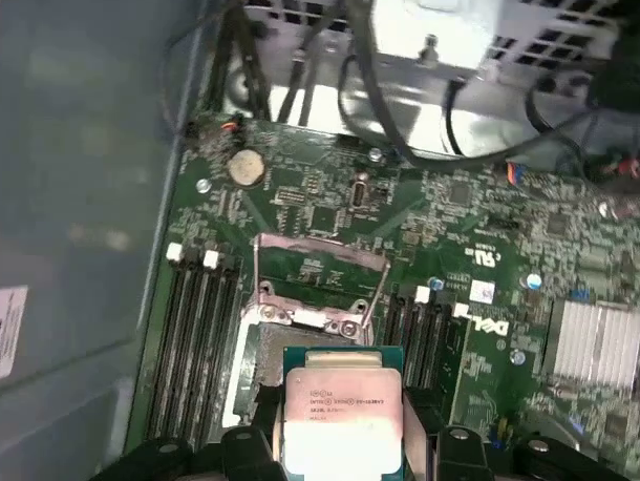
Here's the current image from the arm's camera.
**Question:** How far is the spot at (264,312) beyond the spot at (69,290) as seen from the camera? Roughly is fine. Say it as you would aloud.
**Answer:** Seven centimetres.

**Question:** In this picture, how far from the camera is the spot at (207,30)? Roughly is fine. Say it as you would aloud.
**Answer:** Twenty-five centimetres.

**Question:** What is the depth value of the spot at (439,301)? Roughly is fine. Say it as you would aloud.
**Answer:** Twenty-two centimetres.

